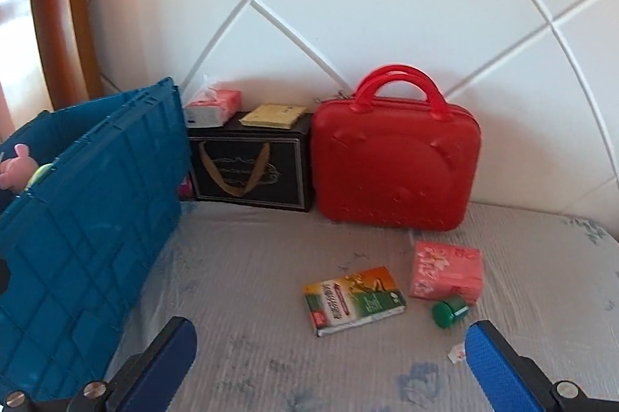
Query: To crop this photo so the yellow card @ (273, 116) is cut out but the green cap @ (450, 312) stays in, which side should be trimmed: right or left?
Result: left
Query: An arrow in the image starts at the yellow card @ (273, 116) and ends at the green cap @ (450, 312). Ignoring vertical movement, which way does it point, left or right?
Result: right
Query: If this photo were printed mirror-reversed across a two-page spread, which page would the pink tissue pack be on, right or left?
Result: left
